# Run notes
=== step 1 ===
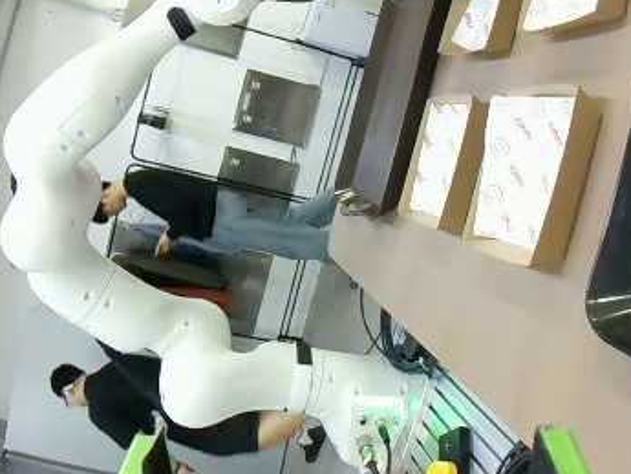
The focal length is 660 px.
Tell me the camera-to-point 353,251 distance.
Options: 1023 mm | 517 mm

1023 mm

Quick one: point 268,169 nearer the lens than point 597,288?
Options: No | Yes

No

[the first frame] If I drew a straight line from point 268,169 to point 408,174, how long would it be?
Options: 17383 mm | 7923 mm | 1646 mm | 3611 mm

3611 mm

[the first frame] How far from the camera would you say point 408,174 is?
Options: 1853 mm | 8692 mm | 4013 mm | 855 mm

855 mm

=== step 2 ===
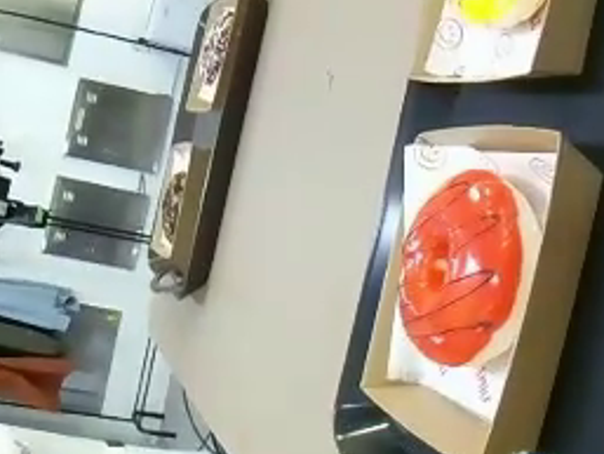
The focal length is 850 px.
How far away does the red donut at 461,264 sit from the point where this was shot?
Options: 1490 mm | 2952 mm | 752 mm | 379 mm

379 mm

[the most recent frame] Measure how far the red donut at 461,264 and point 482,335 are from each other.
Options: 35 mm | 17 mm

35 mm

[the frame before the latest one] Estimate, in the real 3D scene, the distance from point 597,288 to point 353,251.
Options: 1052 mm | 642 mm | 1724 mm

642 mm

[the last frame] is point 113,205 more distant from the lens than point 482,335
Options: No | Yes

Yes

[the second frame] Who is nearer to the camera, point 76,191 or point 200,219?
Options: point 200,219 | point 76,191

point 200,219

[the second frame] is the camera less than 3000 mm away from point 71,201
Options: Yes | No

No

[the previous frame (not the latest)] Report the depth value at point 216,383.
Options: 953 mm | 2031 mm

953 mm

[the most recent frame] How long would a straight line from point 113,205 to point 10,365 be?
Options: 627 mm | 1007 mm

1007 mm

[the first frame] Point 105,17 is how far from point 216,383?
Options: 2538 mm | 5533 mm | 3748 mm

3748 mm

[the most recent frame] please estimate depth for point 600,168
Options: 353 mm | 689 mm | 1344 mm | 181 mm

353 mm

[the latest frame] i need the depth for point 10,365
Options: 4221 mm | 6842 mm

4221 mm

